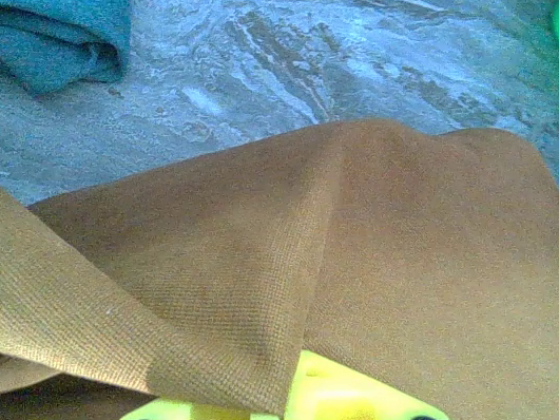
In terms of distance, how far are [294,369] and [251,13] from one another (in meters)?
0.341

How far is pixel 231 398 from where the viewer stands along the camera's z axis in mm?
68

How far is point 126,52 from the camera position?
0.922 ft

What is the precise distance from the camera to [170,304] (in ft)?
0.276

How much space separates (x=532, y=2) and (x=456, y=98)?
0.630ft

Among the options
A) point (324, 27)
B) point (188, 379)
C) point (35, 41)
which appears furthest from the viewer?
point (324, 27)

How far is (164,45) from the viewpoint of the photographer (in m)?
0.320

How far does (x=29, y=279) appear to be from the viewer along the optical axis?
0.231ft

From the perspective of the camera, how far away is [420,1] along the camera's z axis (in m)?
0.427

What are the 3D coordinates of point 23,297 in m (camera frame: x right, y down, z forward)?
(-0.044, 0.015, 0.069)

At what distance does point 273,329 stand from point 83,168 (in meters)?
0.251

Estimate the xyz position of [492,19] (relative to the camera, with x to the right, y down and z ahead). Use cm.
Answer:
(23.3, -20.9, 45.9)

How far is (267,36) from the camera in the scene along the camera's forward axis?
0.355 meters

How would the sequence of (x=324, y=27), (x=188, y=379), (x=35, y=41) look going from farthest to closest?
1. (x=324, y=27)
2. (x=35, y=41)
3. (x=188, y=379)

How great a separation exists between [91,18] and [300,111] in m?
0.168

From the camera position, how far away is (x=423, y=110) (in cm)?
39.8

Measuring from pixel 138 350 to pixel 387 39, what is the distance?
15.86 inches

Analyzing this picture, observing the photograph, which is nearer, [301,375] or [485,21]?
[301,375]

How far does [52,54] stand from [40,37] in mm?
11

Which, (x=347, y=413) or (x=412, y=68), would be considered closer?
(x=347, y=413)

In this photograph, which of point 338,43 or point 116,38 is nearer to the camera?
point 116,38

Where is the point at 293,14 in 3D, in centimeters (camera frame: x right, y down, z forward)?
(1.2, -17.3, 36.8)

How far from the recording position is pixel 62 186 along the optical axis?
275 mm
